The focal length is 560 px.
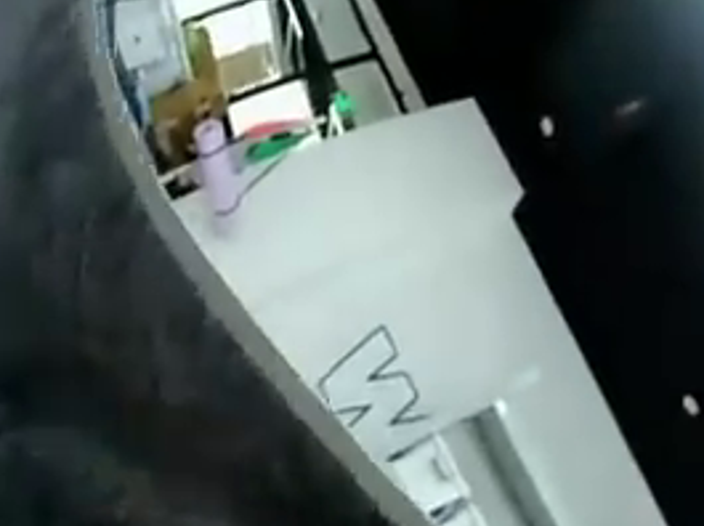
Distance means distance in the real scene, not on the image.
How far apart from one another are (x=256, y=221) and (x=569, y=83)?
1.70m

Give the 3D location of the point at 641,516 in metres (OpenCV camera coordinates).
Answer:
(1.568, 1.408, 2.590)

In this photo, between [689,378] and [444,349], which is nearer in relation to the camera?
[689,378]

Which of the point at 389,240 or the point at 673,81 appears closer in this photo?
the point at 673,81

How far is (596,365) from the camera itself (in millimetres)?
2860

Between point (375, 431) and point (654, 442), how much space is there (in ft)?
4.87

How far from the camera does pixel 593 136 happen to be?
2422 mm

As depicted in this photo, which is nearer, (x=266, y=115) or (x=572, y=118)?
(x=572, y=118)

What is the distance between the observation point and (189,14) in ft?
14.53

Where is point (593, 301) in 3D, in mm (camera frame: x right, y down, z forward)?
(1252, 184, 2740)

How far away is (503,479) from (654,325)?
3.603 ft

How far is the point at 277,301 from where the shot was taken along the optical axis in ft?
9.68

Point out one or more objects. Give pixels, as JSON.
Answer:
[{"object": "towel", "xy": [14, 511]}]

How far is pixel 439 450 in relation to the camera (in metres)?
2.15

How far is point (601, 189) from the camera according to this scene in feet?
8.09

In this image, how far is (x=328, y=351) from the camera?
9.561 feet

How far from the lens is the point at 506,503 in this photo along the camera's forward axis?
2602 mm

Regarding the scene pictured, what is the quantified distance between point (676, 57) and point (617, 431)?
2.07m
